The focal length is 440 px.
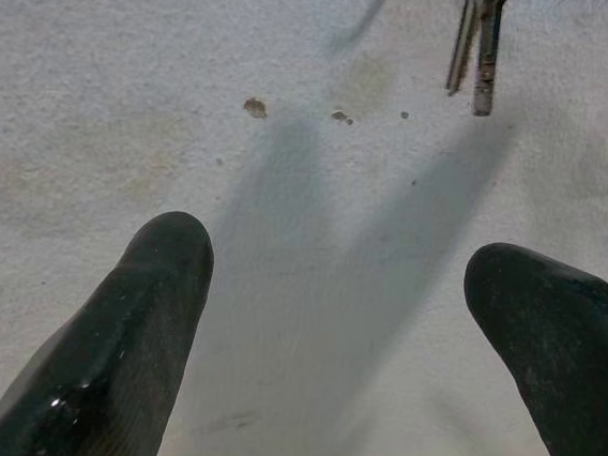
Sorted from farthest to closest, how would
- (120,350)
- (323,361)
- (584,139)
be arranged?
(323,361) → (584,139) → (120,350)

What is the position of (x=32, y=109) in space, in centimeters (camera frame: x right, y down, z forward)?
(-8.5, -3.7, 13.7)

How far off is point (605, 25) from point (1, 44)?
20.9cm

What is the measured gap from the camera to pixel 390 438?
11.57 inches

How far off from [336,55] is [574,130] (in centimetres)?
11.7

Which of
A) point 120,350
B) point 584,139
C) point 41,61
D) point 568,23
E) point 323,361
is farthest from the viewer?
point 323,361

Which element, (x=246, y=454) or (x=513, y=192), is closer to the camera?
(x=513, y=192)

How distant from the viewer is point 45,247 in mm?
163

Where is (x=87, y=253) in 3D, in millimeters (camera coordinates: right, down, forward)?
(-84, 10, 169)

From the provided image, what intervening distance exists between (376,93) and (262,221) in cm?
6.7

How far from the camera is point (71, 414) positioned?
0.175ft

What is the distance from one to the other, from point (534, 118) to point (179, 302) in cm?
16.9

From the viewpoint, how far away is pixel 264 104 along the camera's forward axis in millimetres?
154

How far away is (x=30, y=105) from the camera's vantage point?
0.449 ft

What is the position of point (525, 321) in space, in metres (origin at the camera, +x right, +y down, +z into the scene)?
(0.042, 0.018, 0.081)

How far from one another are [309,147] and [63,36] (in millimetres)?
86

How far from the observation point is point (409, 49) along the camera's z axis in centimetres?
15.3

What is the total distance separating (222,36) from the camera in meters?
0.138

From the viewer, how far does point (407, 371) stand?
260mm

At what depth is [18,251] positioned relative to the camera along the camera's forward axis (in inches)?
6.37

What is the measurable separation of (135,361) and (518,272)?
2.80 inches

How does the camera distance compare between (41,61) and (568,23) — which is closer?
(41,61)

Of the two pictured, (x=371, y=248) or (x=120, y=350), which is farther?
(x=371, y=248)
